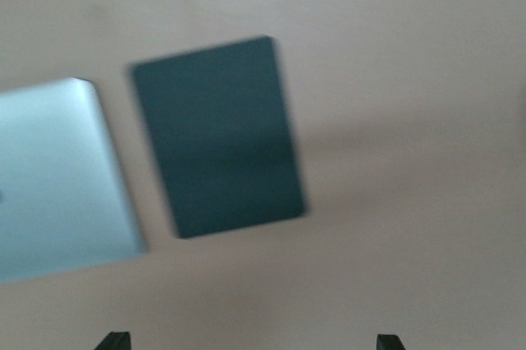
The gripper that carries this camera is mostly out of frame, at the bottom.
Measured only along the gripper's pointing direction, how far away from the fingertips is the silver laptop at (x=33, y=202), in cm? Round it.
Approx. 31 cm.
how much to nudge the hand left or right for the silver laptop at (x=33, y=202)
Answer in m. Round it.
0.27 m left.
